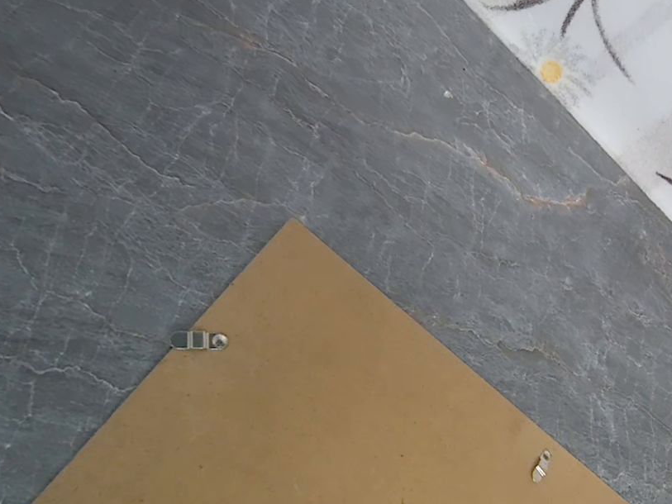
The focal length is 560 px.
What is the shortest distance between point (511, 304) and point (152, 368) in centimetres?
21.1

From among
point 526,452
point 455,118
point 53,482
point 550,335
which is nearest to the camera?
point 53,482

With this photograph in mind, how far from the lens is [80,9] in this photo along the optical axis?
0.335 m

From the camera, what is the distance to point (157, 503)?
24.8 centimetres

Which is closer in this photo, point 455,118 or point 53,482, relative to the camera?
point 53,482

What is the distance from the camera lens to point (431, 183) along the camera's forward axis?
375 mm

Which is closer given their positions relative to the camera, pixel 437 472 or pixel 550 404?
pixel 437 472

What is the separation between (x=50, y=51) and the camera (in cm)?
32.0

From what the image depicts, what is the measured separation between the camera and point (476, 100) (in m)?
0.427

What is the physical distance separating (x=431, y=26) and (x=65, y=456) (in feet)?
1.139

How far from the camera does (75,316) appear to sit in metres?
0.272

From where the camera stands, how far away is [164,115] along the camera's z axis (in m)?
0.327

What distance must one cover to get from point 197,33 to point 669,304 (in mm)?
391

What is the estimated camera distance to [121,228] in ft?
0.967

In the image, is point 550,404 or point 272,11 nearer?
point 550,404

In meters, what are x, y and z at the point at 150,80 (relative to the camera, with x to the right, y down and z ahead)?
(-0.085, -0.078, 0.333)

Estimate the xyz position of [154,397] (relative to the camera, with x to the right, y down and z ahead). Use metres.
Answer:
(-0.072, 0.060, 0.265)

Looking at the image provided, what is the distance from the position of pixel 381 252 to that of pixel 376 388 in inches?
3.11

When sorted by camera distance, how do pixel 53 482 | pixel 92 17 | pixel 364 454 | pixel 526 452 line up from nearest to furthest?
pixel 53 482 < pixel 364 454 < pixel 526 452 < pixel 92 17

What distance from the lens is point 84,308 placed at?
0.275 meters

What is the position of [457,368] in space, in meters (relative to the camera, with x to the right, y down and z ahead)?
(0.072, 0.065, 0.322)

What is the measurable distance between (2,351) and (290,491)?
0.121 meters

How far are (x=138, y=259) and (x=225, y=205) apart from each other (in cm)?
4.9
